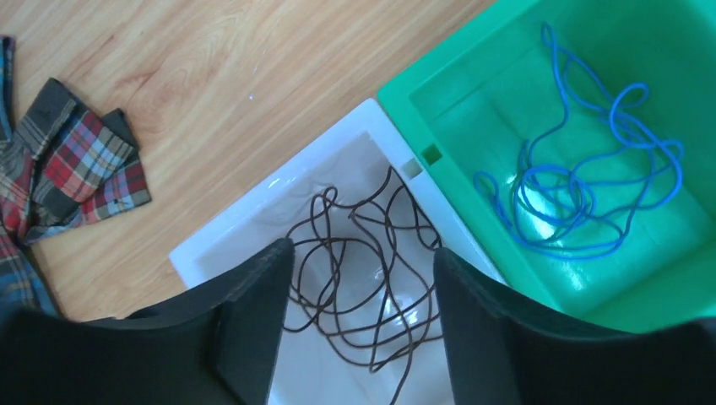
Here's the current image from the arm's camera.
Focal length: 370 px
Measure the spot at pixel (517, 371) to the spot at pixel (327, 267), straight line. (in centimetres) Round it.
Around 18cm.
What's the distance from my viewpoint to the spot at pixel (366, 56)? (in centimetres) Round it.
Maybe 23cm.
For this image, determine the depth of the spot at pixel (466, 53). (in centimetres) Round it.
About 14cm from the camera.
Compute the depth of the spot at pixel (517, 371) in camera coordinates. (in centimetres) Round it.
Maybe 6cm.
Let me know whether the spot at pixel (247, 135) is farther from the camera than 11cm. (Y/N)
Y.
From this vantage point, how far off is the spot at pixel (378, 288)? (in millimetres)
Around 225mm.
